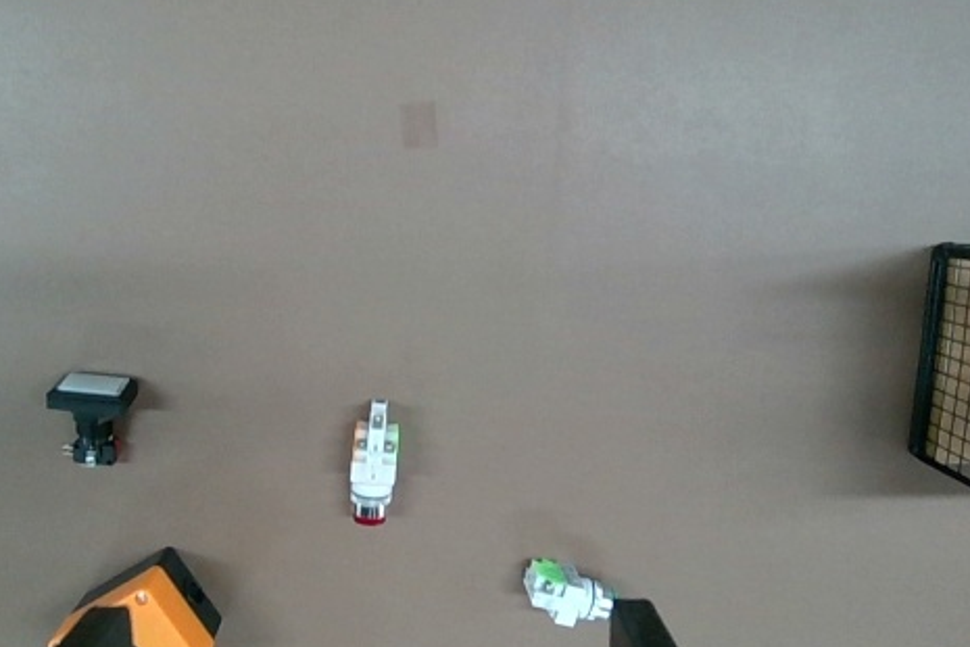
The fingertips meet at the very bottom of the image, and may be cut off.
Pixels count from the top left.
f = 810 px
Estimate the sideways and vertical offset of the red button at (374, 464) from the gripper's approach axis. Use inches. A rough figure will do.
Left 1 in, down 3 in.
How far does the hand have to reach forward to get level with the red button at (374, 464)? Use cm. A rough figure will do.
37 cm.
